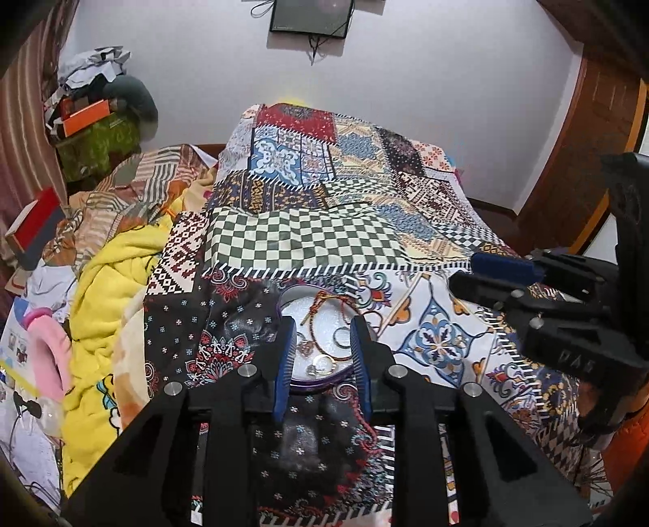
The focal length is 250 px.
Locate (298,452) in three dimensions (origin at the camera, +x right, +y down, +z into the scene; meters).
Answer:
(-0.021, 0.152, 0.154)

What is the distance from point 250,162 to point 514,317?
0.546m

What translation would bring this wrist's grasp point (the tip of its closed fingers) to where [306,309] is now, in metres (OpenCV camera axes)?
(-0.018, 0.013, 0.113)

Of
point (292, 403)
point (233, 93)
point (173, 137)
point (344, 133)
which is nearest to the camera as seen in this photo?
point (292, 403)

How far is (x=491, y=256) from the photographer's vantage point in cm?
15.5

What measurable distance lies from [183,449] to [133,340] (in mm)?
251

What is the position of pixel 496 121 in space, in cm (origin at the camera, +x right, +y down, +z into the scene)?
(123.7, -101.5, 127.2)

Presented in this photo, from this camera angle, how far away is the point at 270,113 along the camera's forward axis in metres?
0.627

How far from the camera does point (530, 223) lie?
1607 millimetres

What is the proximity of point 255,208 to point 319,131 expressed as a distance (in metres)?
0.380

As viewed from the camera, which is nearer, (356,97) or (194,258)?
(194,258)

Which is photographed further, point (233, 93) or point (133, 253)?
point (233, 93)

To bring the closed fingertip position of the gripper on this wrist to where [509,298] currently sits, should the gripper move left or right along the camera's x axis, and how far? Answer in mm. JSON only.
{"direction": "right", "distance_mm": 96}

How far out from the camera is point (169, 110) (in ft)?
3.627

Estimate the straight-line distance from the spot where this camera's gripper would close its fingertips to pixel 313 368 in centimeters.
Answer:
8.9

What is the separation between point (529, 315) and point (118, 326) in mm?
407

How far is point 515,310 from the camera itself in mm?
98

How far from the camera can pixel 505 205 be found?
6.118ft

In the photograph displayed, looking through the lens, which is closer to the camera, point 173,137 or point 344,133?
point 344,133

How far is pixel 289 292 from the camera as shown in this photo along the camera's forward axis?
241 millimetres

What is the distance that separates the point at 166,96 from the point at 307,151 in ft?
4.046

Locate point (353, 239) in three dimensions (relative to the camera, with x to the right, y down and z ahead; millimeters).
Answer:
(36, -28, 319)

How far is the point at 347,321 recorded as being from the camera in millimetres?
237

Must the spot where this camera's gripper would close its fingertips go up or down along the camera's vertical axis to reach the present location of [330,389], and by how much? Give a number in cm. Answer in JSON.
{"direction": "down", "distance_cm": 8.3}

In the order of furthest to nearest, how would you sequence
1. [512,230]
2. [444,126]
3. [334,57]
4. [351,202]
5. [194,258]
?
1. [512,230]
2. [444,126]
3. [334,57]
4. [351,202]
5. [194,258]

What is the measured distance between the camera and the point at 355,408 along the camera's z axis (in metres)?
0.194

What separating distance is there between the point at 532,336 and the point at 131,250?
0.465 meters
